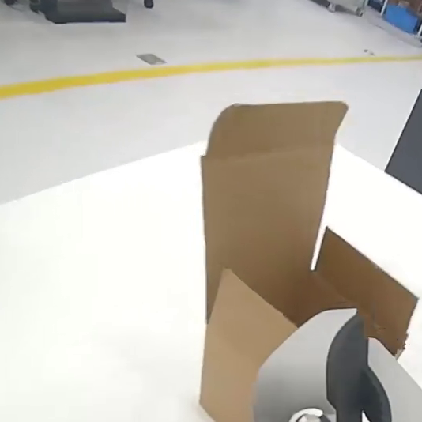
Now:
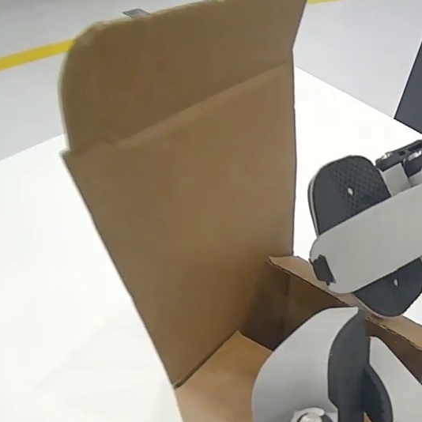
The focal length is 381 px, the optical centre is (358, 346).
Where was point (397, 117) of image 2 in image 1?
[387, 170]
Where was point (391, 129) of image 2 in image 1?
[391, 183]
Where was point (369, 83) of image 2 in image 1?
[361, 140]
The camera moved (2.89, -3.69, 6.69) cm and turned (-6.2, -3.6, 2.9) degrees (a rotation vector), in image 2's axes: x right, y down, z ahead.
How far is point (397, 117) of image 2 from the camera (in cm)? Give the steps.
Same point in image 1: (387, 170)
Lens distortion: too large to triangulate
Depth ≈ 101.5 cm
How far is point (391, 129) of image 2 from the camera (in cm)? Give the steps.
Same point in image 1: (391, 183)
Lens distortion: too large to triangulate
Depth ≈ 44.7 cm
